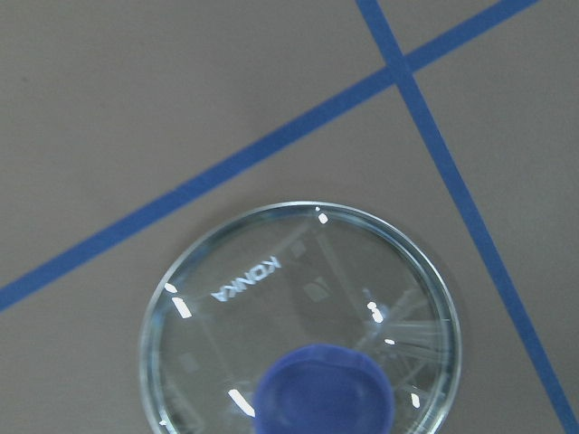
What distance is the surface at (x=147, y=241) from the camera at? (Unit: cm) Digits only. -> 22.0
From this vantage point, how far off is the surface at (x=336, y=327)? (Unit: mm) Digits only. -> 238
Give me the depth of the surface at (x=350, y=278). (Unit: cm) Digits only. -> 23.5
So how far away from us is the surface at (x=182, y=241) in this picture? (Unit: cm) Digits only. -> 22.2
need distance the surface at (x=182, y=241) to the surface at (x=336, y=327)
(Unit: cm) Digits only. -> 9.8
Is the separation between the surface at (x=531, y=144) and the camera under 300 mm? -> yes
